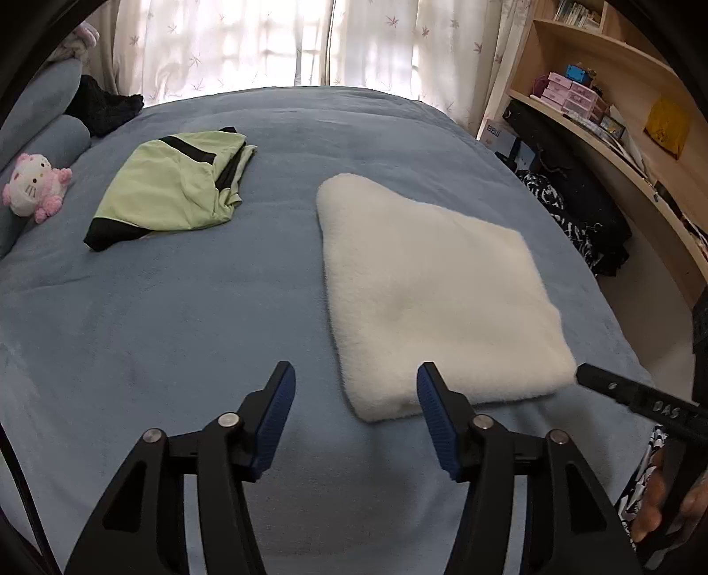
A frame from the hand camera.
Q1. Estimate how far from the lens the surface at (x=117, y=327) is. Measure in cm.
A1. 23.6

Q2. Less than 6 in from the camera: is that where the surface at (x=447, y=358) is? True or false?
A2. False.

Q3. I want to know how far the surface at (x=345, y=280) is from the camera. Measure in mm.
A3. 251

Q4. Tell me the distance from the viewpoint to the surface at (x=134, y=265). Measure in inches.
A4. 11.5

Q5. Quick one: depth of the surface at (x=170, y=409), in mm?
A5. 202

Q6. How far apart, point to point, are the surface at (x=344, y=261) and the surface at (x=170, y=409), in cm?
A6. 22.5

